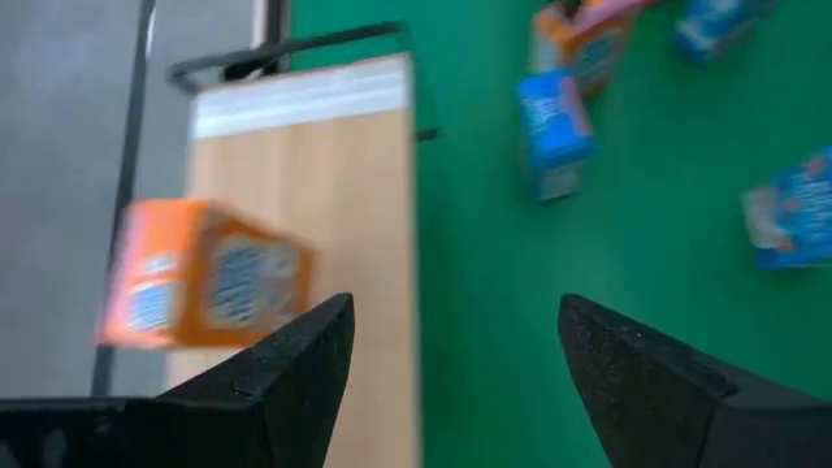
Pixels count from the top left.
Toward the blue cereal box at 718,20: must the orange box at 212,274 shift left or right in the frame?
Answer: right
Direction in the image for moving the orange box at 212,274 to the blue cereal box at 718,20? Answer up or down.
Answer: up
